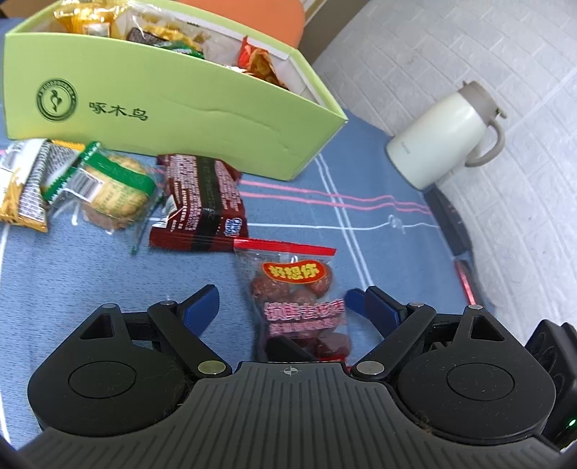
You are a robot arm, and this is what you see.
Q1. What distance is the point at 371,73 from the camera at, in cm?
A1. Roughly 74.4 centimetres.

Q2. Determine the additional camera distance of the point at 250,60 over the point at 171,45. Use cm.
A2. Roughly 5.1 centimetres.

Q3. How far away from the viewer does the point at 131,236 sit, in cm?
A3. Roughly 14.9 centimetres.

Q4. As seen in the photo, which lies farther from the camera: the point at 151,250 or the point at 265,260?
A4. The point at 265,260.

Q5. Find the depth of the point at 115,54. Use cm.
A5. Roughly 10.8 centimetres.

